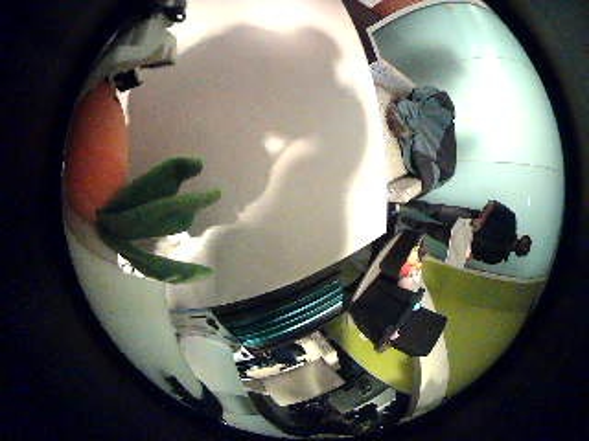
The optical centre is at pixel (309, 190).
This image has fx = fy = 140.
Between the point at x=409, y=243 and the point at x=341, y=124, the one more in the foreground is the point at x=341, y=124.
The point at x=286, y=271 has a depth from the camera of 142 mm.
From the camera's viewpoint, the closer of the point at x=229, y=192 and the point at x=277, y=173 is the point at x=229, y=192.
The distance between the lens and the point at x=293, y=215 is 143 mm.
